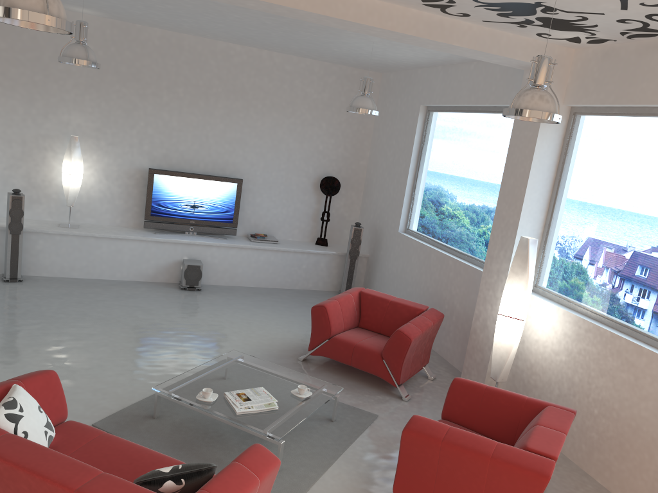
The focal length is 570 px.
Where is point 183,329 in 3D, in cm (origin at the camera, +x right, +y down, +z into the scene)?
(-166, 95, 651)

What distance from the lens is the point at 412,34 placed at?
15.3 ft

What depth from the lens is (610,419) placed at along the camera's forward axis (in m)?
4.55

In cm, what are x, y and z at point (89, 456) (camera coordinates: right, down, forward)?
(-139, 122, 330)

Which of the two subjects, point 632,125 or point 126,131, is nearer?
point 632,125

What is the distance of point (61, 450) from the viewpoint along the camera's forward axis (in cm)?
331

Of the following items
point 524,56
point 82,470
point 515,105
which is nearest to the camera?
point 82,470

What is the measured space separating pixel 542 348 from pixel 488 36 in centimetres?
286

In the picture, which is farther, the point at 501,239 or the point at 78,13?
the point at 78,13

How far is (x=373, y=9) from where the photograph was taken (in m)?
4.52

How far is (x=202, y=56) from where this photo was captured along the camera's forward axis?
822cm

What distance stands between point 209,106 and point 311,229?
251cm

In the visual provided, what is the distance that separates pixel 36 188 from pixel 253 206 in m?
3.06

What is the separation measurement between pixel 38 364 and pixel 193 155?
164 inches

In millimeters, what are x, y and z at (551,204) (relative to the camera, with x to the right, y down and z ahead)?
(2143, -405, 5484)

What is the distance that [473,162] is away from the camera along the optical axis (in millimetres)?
6816

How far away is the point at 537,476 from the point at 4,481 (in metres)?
2.78

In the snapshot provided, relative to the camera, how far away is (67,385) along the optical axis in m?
4.86

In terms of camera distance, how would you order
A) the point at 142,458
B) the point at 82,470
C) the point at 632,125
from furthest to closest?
the point at 632,125, the point at 142,458, the point at 82,470

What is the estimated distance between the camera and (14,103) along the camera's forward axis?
299 inches

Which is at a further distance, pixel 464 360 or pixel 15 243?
pixel 15 243

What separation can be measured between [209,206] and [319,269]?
1.94 meters

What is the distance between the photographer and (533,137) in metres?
5.35
